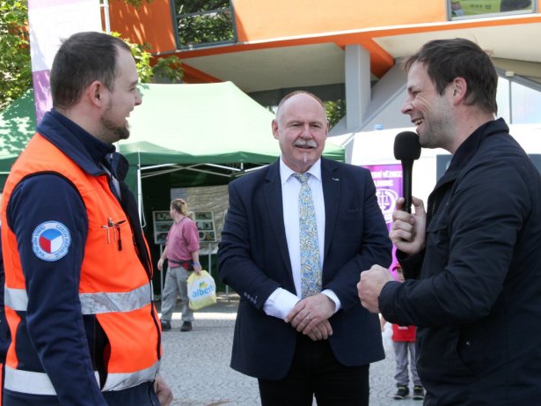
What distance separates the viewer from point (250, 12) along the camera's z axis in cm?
1929

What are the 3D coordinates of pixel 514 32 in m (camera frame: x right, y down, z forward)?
(5.59, -3.92, 18.46)

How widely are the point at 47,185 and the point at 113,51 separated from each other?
500 millimetres

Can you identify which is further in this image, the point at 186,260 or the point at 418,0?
the point at 418,0

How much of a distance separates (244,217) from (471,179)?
158cm

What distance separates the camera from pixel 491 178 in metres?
2.22

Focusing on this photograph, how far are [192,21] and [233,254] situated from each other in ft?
57.1

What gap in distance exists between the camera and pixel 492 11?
17.7m

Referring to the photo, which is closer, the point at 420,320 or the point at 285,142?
the point at 420,320

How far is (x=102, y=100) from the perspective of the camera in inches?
95.3

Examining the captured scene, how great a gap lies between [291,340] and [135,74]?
59.9 inches

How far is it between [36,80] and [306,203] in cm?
407

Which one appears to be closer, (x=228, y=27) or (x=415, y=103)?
(x=415, y=103)

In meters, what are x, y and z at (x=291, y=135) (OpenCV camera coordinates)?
(0.10, -0.32, 3.75)

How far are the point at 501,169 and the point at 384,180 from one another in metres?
8.58

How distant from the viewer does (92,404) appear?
2147mm

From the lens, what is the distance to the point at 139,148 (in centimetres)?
1194

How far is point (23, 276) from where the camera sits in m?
2.24

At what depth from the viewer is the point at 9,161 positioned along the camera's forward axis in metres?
11.6

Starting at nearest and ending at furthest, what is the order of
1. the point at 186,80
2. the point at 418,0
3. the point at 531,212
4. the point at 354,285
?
1. the point at 531,212
2. the point at 354,285
3. the point at 418,0
4. the point at 186,80

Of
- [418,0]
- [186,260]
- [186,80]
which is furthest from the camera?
[186,80]

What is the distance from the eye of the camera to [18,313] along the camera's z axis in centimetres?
225

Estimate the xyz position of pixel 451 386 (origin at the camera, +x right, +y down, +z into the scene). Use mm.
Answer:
(523, 528, 2321)
